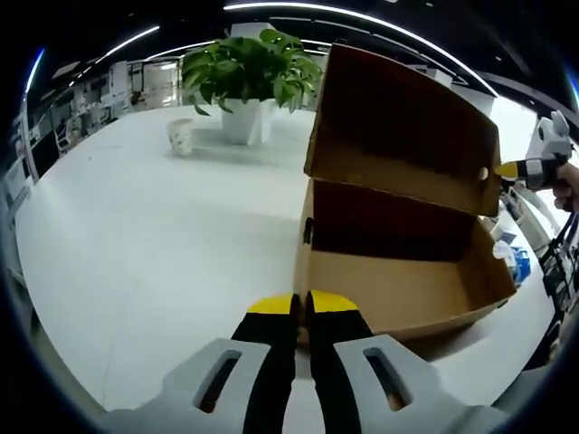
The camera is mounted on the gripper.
Of the two, the potted plant at (249, 77) and the white table at (145, 244), which one is farther back?
=> the potted plant
what depth is the paper cup at (181, 136) at
Give it in cm. Round it.
=> 37 centimeters
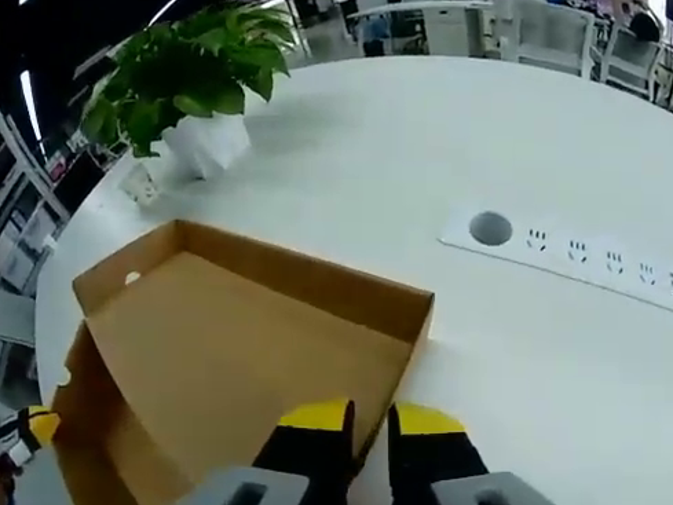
Of the two, point (215, 306) and the box at (234, 351), which one is farther back?
=> point (215, 306)
what depth is the socket strip at (571, 263) at
Give it in cm. Round it.
=> 19 centimeters
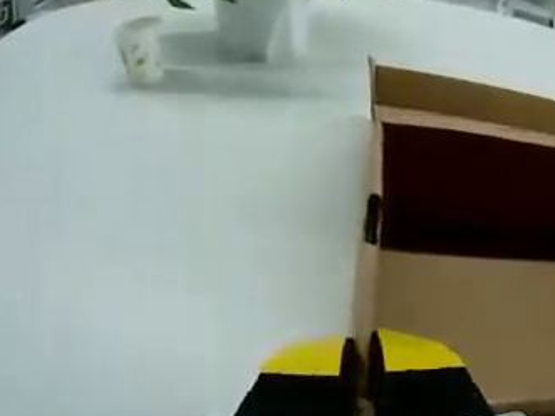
Of the two, the table at (88, 228) and the shoe box at (549, 279), which one is farther back?
=> the table
what depth is the cup at (140, 52) at
Give it in cm. Round it.
=> 41 centimeters
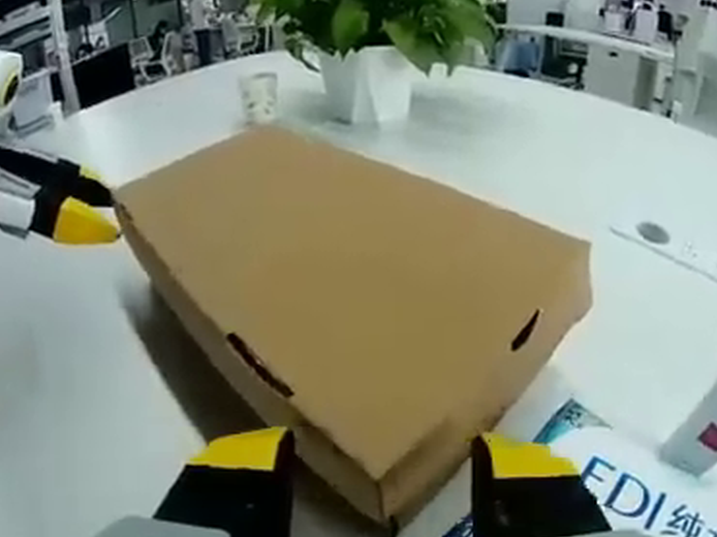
Of the two, point (549, 140) and the blue packet at (626, 510), which one is farther back?
=> point (549, 140)
what depth is the box at (345, 297) at
Give it in cm. Round it.
=> 16 centimeters
